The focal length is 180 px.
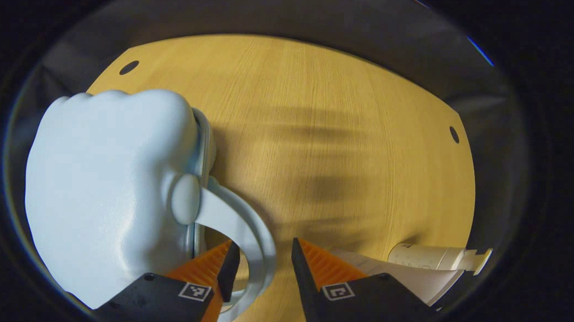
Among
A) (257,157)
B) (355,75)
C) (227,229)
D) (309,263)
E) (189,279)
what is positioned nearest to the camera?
(189,279)

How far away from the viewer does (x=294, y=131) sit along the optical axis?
251mm

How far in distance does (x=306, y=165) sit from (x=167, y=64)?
0.40 meters

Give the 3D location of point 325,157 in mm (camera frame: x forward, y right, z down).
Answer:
(244, 54, -6)

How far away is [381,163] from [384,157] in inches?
0.58

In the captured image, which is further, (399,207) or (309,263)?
(399,207)

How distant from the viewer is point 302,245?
0.12 m

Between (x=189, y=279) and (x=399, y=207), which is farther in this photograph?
(x=399, y=207)

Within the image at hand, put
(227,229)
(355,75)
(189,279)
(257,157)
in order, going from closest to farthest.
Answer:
(189,279), (227,229), (257,157), (355,75)

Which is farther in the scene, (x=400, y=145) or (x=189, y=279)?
(x=400, y=145)

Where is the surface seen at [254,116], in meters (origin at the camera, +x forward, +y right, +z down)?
(0.249, -0.047, -0.076)

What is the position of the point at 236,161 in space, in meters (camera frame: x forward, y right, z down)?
(0.219, -0.064, 0.001)

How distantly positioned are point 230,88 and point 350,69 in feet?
0.88

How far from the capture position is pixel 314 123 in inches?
10.23

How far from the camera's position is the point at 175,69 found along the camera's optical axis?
0.902 feet

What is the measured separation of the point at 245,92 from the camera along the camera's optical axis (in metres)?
0.26

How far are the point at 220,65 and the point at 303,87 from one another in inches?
6.81

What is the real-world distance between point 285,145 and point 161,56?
0.43 m

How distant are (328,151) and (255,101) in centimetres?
14.2

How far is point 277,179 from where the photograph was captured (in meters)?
0.22

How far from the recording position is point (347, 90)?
29.8cm

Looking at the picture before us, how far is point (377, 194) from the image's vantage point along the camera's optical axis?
235 millimetres

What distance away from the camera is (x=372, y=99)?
302mm
